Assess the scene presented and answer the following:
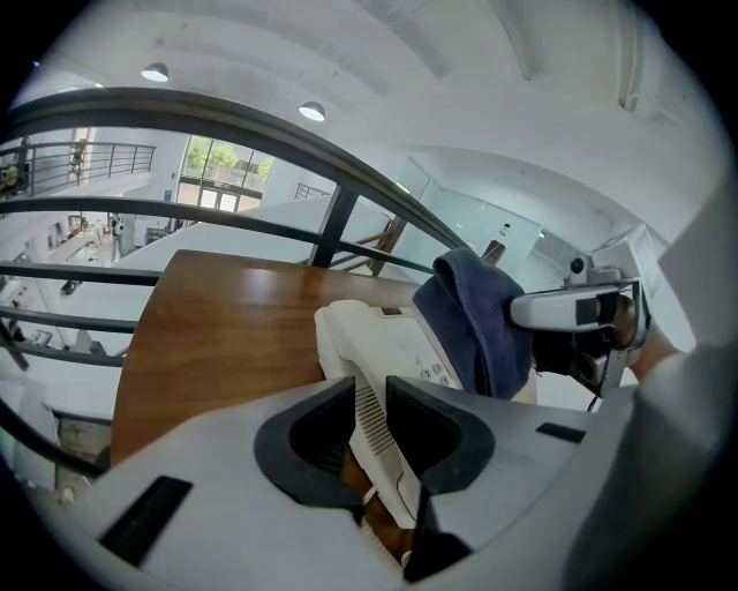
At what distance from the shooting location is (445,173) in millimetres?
4204

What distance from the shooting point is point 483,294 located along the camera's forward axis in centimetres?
12.7

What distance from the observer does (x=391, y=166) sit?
380.3 centimetres

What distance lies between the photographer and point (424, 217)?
623 mm

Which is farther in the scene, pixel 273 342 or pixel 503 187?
pixel 503 187

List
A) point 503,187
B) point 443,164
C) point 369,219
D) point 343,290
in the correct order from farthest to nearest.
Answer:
point 443,164, point 503,187, point 369,219, point 343,290

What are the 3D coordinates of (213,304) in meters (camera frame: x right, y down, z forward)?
(-0.211, 0.010, 0.186)

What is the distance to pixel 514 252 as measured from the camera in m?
3.67

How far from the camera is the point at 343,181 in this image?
0.40 meters

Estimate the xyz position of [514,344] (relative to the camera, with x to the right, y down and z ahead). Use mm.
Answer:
(119, 40, 119)

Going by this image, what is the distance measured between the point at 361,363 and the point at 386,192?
49.8 cm

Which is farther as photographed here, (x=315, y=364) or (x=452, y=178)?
(x=452, y=178)

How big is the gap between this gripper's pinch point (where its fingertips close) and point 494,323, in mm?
93

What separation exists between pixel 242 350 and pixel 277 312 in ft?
0.28

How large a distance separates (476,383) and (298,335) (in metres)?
0.21

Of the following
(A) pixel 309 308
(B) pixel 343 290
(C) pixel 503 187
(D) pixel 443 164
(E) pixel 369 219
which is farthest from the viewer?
(D) pixel 443 164

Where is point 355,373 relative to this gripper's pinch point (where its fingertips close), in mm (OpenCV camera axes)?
(-22, 15, 36)

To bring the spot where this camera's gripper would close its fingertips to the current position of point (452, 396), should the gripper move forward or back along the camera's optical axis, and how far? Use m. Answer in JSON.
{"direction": "back", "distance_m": 0.040}

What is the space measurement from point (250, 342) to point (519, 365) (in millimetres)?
274

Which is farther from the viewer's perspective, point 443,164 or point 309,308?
point 443,164

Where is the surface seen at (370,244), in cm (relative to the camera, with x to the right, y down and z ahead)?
(-2.4, -91.2, 296.2)

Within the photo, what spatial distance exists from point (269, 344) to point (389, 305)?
12.25 inches

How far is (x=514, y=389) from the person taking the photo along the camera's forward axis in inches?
4.55

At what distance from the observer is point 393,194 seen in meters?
0.49

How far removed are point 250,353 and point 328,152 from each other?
0.43m

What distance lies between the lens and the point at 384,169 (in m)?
3.85

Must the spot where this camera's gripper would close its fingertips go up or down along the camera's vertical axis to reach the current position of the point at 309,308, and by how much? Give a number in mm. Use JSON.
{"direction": "up", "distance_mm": 33}
